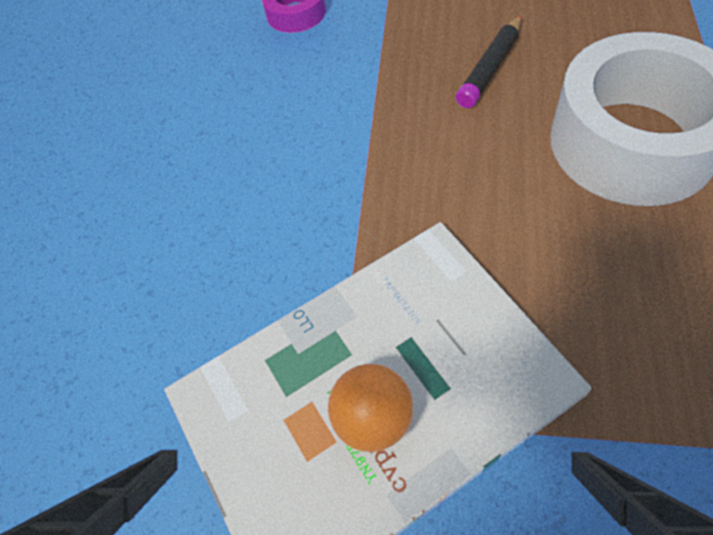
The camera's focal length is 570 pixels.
[INFO] closest to lens, the book at (402,326) or the ball at (370,407): The ball
[INFO] excess range of point (307,9) relative to point (429,300): 14 centimetres
[INFO] farthest of the marker at (488,64) and point (404,275): The marker at (488,64)
[INFO] point (74,259) depth: 39 centimetres
[INFO] point (349,520) z-depth: 28 centimetres
[INFO] lens-to-point (605,330) distance: 33 centimetres
